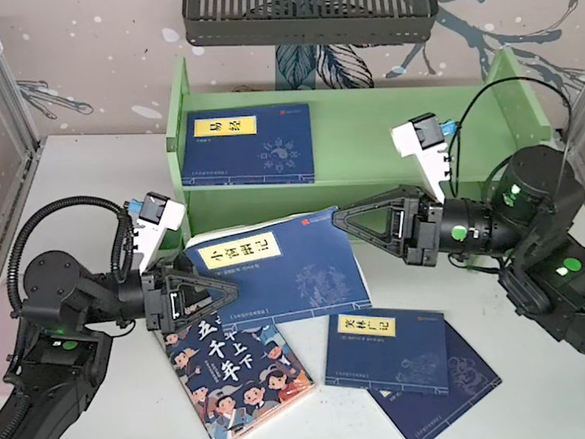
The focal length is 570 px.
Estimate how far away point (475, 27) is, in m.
1.08
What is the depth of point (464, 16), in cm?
105.4
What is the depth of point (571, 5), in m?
1.04
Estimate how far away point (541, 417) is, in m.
0.84
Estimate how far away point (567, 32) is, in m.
1.07
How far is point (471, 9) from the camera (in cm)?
104.4
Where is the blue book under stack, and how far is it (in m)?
(368, 348), 0.903 m
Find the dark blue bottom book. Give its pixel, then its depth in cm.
(420, 416), 84.5 cm
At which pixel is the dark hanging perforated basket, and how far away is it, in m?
(255, 1), 1.077 m
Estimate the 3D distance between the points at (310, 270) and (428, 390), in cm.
36.8
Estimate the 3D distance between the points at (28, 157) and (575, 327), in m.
1.13
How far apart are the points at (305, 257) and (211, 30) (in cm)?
46.9
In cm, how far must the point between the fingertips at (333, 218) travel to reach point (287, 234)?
5.4
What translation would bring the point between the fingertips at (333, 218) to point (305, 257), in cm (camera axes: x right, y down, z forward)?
-2.9, 4.4, 1.8
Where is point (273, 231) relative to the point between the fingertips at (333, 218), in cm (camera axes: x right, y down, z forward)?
-6.3, 1.6, 2.0
